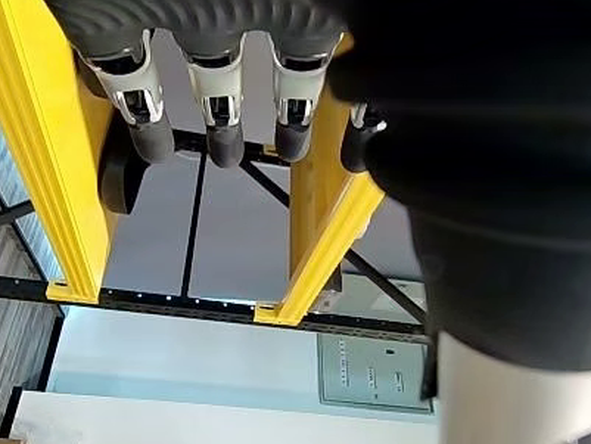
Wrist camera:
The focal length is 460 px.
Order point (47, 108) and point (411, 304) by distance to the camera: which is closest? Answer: point (47, 108)
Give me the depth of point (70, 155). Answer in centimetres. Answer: 54.4
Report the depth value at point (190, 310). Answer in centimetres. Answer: 83.5
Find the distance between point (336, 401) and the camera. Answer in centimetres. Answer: 228.1
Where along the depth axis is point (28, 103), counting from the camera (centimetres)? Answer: 42.7
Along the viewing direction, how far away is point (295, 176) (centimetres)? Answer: 103.2
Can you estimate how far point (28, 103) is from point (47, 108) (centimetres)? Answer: 3.1
